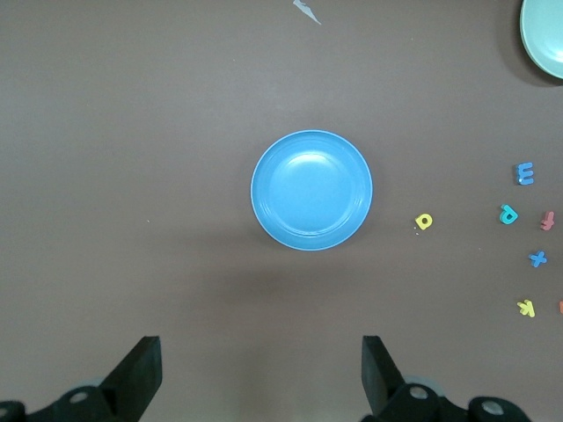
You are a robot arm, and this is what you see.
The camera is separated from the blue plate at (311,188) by 57.0cm.
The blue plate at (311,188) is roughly 19.6cm across.
